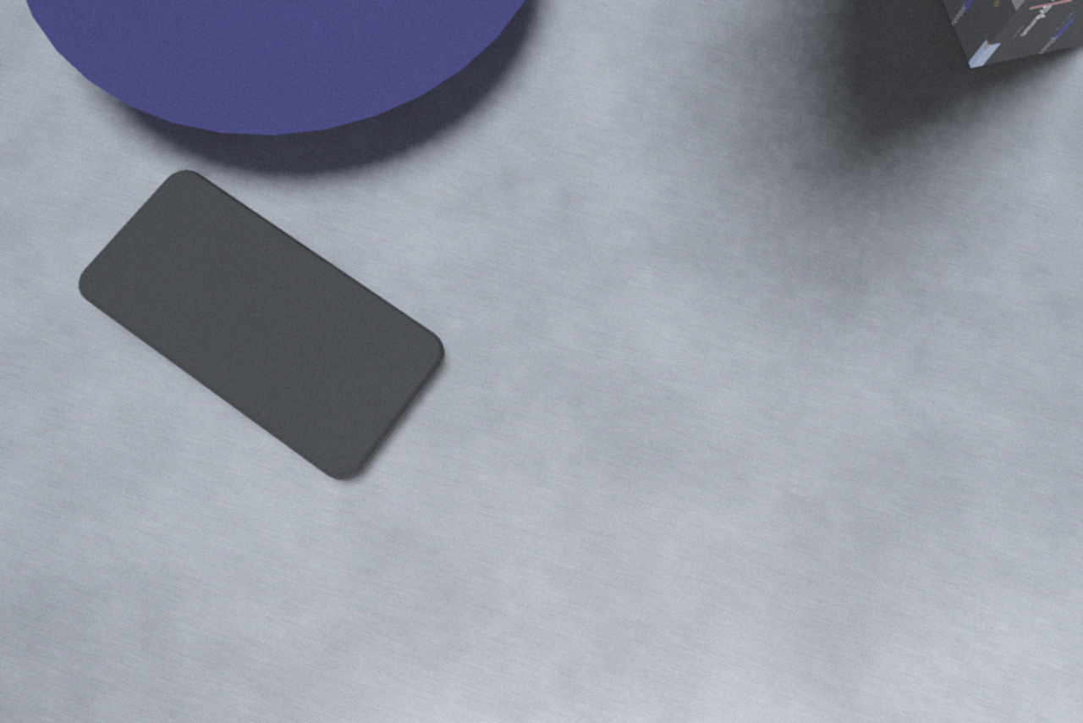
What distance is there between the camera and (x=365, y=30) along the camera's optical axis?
0.416m

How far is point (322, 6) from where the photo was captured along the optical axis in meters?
0.419

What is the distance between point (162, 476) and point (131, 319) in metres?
0.069

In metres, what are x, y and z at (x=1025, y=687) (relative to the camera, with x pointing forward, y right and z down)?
(0.339, 0.190, 0.128)

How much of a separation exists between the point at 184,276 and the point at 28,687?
0.571ft

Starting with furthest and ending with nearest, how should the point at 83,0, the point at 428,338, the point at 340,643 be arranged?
the point at 83,0 > the point at 428,338 > the point at 340,643

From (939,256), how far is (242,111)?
319 millimetres

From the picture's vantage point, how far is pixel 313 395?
36.1 cm

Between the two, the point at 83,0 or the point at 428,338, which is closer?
the point at 428,338

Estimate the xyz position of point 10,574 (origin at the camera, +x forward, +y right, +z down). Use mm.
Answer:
(348, -214, 86)

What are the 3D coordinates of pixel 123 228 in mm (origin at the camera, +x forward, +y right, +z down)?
(382, -184, -59)

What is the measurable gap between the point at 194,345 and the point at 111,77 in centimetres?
13.0

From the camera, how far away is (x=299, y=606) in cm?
34.6

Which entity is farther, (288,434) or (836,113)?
(836,113)

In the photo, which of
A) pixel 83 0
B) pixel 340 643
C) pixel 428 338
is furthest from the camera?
pixel 83 0

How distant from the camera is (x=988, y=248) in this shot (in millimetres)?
391

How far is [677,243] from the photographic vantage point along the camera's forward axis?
39.0cm

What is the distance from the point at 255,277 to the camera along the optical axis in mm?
376

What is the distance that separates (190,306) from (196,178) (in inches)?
2.42

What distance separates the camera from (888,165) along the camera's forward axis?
0.402 m

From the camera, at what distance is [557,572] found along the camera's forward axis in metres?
0.350

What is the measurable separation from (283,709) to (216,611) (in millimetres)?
47
